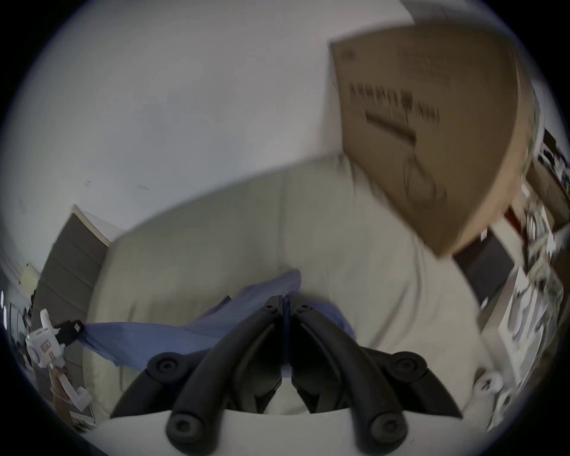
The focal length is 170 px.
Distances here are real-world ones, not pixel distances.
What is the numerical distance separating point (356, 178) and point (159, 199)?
848 millimetres

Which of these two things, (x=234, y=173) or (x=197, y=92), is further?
(x=234, y=173)

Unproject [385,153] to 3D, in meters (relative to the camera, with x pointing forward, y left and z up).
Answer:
(0.394, -0.286, 0.211)

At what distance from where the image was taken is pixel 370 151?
1.545ft

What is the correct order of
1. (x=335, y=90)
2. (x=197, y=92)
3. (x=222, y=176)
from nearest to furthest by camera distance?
(x=197, y=92) < (x=335, y=90) < (x=222, y=176)

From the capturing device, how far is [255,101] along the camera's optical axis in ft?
1.57

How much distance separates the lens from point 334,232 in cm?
39.2

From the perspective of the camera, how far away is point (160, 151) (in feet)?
1.68

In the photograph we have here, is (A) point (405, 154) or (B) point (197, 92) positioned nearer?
(A) point (405, 154)

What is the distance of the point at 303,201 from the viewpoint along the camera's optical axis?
0.49m

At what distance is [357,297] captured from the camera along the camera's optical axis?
0.28 meters

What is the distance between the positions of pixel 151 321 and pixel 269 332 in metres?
0.47

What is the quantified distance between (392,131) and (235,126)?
0.52 meters

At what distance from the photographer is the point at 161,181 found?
60.1 cm

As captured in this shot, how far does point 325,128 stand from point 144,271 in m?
0.87

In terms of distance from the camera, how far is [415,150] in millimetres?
277

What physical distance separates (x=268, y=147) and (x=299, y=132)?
0.446 feet

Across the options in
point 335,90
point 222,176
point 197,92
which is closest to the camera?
point 197,92

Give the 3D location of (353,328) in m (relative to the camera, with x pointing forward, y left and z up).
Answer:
(0.245, -0.119, -0.174)

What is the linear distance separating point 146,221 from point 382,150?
1.04m

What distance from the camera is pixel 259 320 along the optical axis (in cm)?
7.6

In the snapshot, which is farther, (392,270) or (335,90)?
(335,90)

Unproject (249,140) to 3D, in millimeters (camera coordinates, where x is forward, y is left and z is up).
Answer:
(581, 134, 336)
